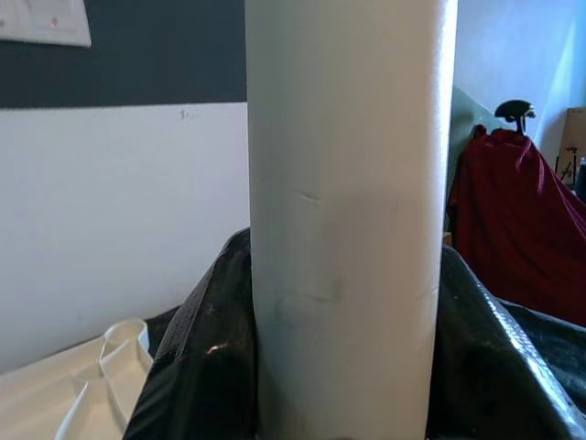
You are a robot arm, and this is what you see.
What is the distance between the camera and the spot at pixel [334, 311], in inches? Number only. 2.2
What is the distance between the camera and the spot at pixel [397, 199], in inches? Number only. 2.2
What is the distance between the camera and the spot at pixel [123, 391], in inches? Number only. 16.7
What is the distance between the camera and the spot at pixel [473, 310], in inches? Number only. 2.3
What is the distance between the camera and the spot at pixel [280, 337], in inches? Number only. 2.4
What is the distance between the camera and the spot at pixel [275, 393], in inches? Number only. 2.4
